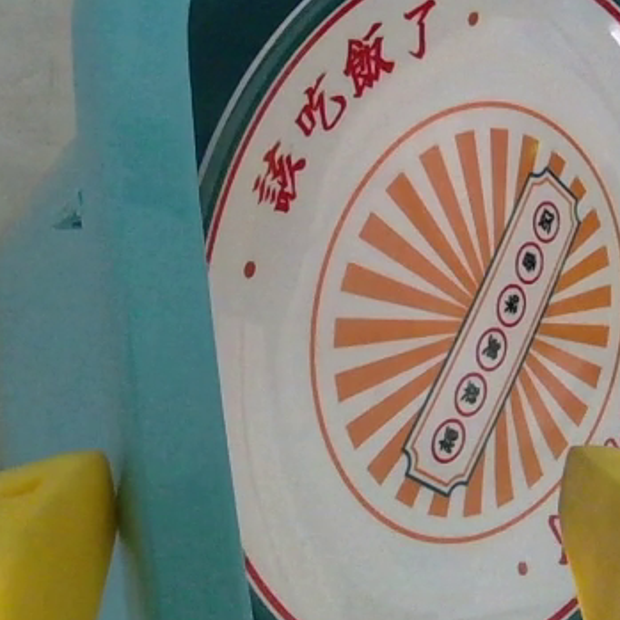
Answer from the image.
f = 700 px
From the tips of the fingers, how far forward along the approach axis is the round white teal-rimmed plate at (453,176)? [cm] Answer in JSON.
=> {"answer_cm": 8.8}
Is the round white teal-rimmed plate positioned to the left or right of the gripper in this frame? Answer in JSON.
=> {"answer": "right"}
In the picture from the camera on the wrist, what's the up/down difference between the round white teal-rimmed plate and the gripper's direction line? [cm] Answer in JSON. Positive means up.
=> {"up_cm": 0.9}
